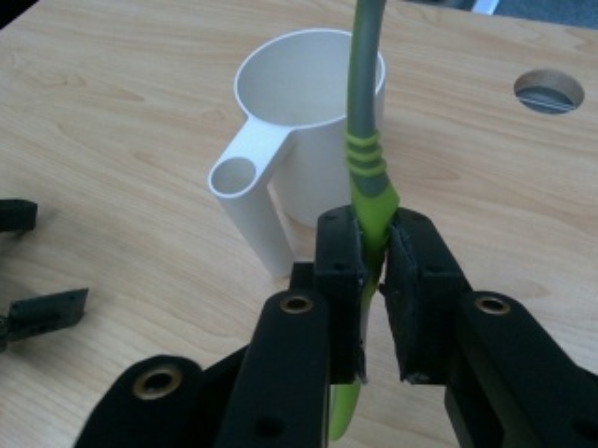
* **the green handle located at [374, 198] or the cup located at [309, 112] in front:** The green handle.
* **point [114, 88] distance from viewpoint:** 38 cm.
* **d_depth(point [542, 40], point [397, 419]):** 12 cm.
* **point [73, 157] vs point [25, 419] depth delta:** 11 cm.
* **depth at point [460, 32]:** 35 cm.
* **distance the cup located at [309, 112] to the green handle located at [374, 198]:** 17 cm.
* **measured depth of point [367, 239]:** 11 cm.
